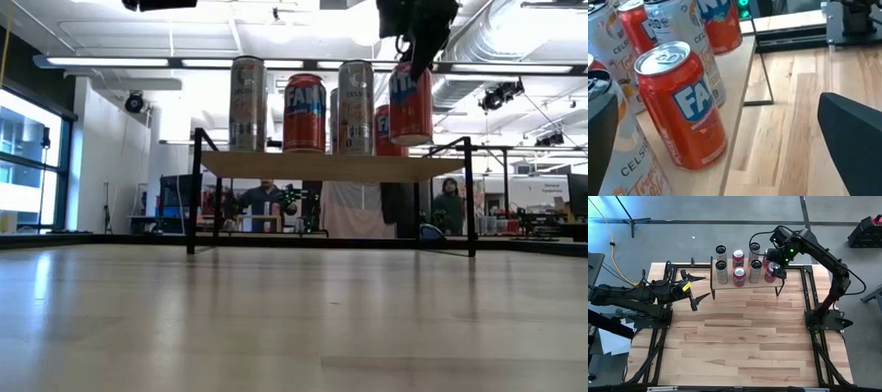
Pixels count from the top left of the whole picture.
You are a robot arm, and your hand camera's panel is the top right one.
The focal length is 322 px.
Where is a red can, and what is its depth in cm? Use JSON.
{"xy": [681, 108], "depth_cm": 28.4}
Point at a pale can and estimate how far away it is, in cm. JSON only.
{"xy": [639, 170], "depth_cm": 22.6}
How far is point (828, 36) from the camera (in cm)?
69.3
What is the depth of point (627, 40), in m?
0.412
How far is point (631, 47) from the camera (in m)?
0.428
